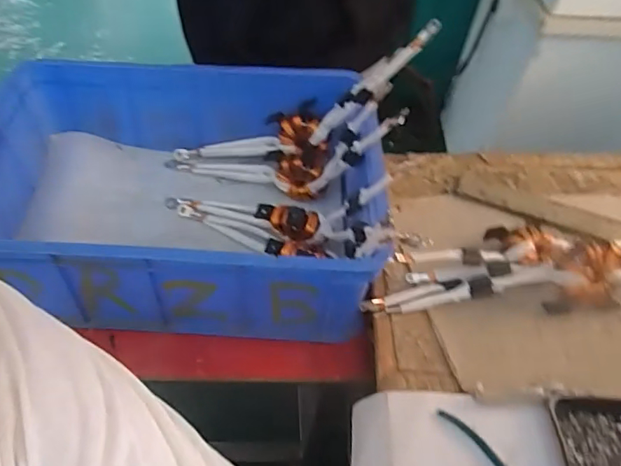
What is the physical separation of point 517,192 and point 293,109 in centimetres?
42.5

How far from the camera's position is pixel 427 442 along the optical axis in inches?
23.59

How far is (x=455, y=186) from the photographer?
92.8 cm

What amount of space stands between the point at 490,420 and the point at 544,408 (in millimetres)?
70

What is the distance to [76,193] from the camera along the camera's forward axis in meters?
0.891

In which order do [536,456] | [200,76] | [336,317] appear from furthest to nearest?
[200,76], [336,317], [536,456]

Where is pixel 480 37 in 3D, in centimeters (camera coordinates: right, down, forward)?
(55.5, -64.3, 172.0)

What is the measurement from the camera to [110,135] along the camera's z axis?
3.201 ft

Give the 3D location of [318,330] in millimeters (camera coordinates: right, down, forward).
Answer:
(10, 145, 748)

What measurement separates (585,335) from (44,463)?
75.8 cm

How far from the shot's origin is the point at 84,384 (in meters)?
0.195

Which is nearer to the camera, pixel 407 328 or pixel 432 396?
pixel 432 396

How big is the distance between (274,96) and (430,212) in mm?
342

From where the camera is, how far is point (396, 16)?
103.8cm

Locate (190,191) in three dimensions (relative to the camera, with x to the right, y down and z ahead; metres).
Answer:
(-0.223, -0.077, 0.909)

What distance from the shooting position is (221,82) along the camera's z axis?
0.881 m

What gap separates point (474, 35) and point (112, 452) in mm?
1840

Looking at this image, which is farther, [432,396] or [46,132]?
[46,132]

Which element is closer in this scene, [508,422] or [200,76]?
[508,422]

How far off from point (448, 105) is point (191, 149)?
1285mm

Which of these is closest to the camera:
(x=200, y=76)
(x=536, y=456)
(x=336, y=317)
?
(x=536, y=456)

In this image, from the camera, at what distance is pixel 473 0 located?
185.7cm

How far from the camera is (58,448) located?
17.7cm
